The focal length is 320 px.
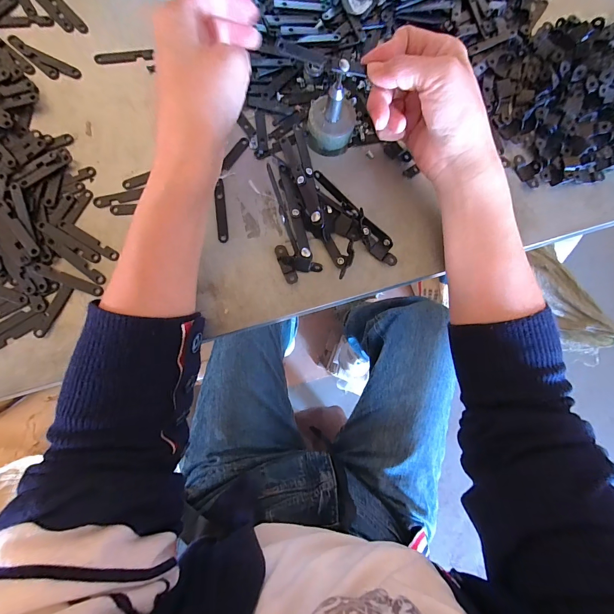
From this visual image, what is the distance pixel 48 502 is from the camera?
16.3 centimetres

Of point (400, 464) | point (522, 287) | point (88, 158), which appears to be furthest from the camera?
point (400, 464)

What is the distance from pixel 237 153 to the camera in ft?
0.90

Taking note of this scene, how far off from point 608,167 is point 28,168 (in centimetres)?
50.4

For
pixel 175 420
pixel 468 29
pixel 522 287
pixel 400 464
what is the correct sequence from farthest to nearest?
1. pixel 400 464
2. pixel 468 29
3. pixel 522 287
4. pixel 175 420

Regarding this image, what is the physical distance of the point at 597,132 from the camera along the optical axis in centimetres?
28.6

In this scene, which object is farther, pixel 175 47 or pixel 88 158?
pixel 88 158

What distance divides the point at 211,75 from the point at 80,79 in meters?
0.18

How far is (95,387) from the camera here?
194mm

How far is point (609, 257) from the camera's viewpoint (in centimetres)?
132.5

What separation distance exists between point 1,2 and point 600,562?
1.975ft

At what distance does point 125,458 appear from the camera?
0.615 ft

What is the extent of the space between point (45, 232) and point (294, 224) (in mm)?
196

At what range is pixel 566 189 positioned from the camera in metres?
0.29

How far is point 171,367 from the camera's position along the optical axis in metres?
0.21

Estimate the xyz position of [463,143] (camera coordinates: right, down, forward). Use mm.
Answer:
(106, -111, 215)

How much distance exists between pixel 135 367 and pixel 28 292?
0.421ft

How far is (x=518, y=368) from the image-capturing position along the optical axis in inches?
9.67

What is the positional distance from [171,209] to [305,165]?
0.430 ft

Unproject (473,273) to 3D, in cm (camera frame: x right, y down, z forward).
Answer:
(13.1, -2.6, 24.8)

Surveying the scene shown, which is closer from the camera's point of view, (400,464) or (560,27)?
(560,27)

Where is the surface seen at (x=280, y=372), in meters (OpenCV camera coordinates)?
(-0.047, 0.116, 0.566)

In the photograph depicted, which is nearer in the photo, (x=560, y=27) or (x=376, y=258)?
(x=376, y=258)
